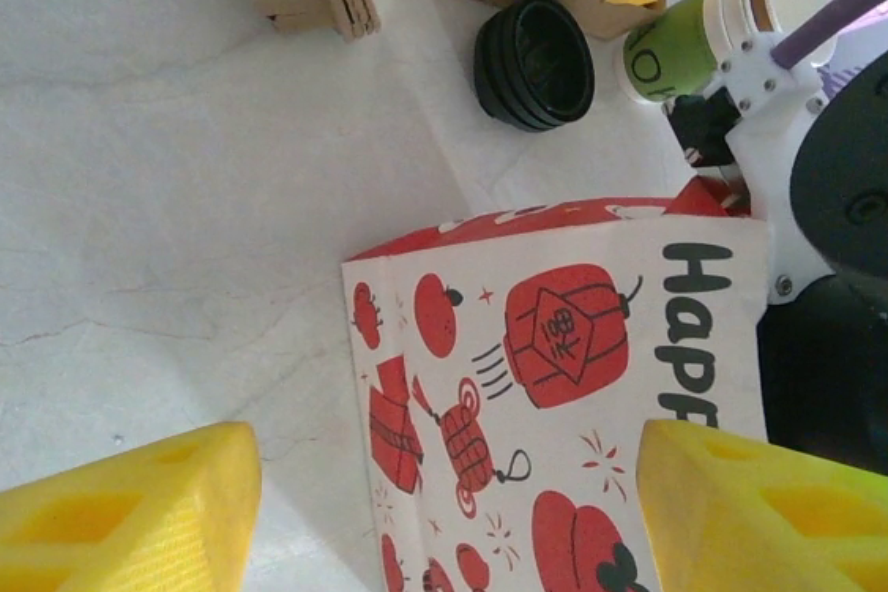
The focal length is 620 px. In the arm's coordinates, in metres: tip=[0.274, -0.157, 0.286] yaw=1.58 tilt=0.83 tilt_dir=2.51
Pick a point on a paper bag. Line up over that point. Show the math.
Paper bag: at (522, 337)
Going straight down, the gripper lands at: (155, 369)
Offset right in the picture ≈ 0.088 m
Offset up in the picture ≈ 0.017 m
Picture right, in the arm's axes = (cos(yaw), sin(yaw)) = (cos(1.58), sin(1.58)) = (-0.009, 1.000)
Picture up, in the arm's axes = (-sin(yaw), cos(yaw)) = (-1.000, -0.009)
Move = offset right · picture right + offset up · picture up = 0.088 · (-0.009, 1.000) + 0.017 · (-1.000, -0.009) = (-0.018, 0.088) m
Goal = tip + move = (0.274, -0.157) + (-0.018, 0.088) = (0.256, -0.069) m
Length of the move = √((-0.018)² + 0.088²) = 0.090 m
Lined up before moving (within 0.02 m)? 0.090 ≥ 0.02, so no
